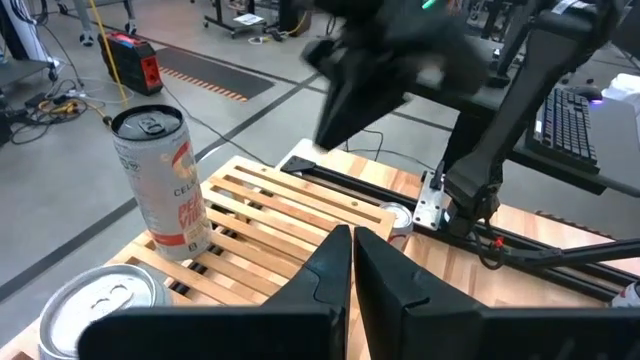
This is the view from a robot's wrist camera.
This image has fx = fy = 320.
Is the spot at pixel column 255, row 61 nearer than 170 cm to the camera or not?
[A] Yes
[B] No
B
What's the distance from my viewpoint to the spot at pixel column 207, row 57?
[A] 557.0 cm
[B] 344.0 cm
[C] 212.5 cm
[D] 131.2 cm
B
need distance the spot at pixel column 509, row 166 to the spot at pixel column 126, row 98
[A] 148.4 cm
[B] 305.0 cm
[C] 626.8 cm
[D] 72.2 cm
B
